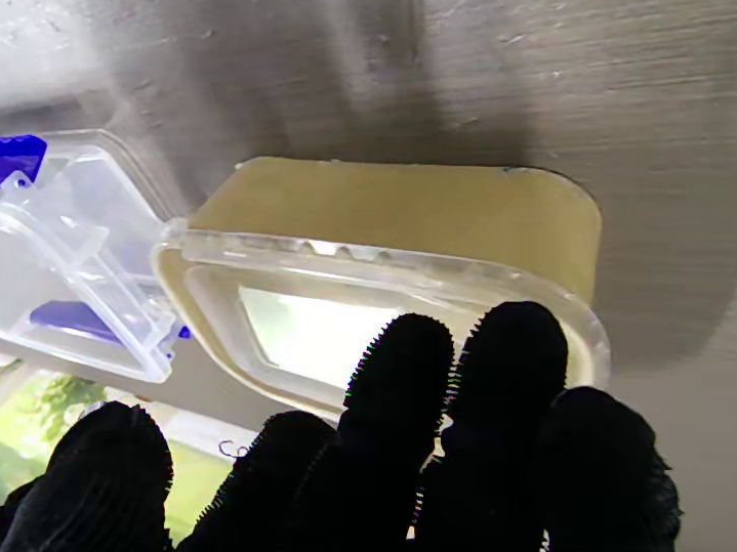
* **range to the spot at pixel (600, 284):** 0.220 metres
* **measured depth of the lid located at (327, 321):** 0.209 metres
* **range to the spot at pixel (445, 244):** 0.170 metres
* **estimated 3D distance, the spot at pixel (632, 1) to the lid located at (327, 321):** 0.125 metres
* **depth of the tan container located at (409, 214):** 0.184 metres
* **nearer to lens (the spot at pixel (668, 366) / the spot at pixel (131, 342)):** the spot at pixel (668, 366)
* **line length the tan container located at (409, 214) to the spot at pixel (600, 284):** 0.081 metres
